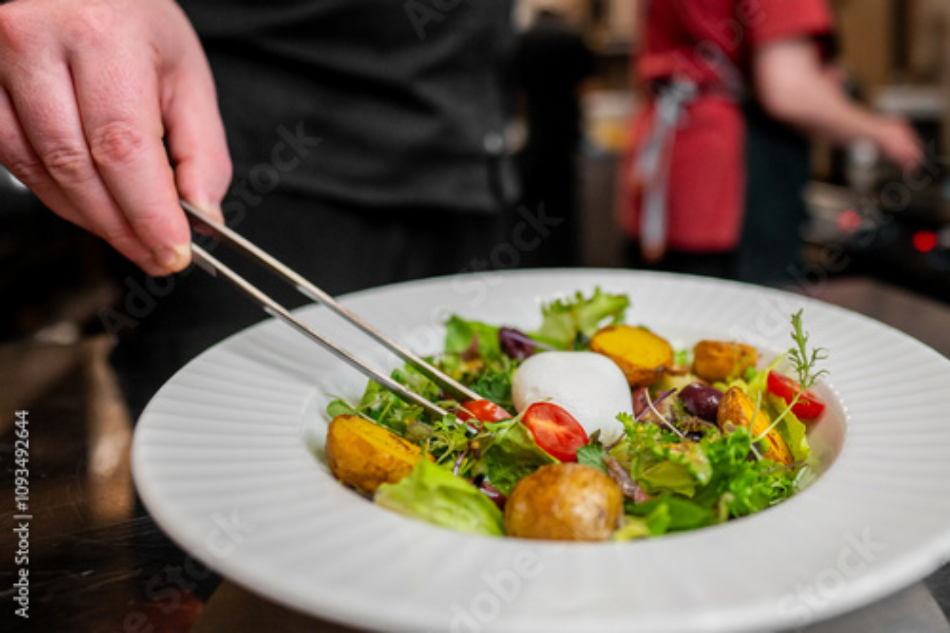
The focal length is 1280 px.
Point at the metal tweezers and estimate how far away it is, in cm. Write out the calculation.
Position in the image: (318, 299)
Opposite edges: (181, 204), (462, 402)
Apparent span = √((462 - 181)² + (402 - 204)²) = 344 px
Real span ≈ 13.1 cm
Depth = focal length × real span / apparent span = 1280 × 13.1 / 344 = 48.7 cm
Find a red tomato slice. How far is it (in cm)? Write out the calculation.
Position in the image: (555, 430)
Opposite edges: (529, 407), (576, 449)
Apparent span = √((576 - 529)² + (449 - 407)²) = 63 px
Real span ≈ 2.3 cm
Depth = focal length × real span / apparent span = 1280 × 2.3 / 63 = 46.7 cm
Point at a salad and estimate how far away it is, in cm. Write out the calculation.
Position in the image: (584, 430)
Opposite edges: (325, 445), (819, 415)
Apparent span = √((819 - 325)² + (445 - 415)²) = 495 px
Real span ≈ 18.0 cm
Depth = focal length × real span / apparent span = 1280 × 18.0 / 495 = 46.5 cm
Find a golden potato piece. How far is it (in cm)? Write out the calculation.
Position in the image: (565, 504)
Opposite edges: (506, 508), (622, 500)
Apparent span = √((622 - 506)² + (508 - 500)²) = 116 px
Real span ≈ 3.6 cm
Depth = focal length × real span / apparent span = 1280 × 3.6 / 116 = 39.7 cm
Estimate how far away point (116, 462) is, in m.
0.523
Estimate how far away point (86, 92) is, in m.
0.466
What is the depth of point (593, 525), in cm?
39.7
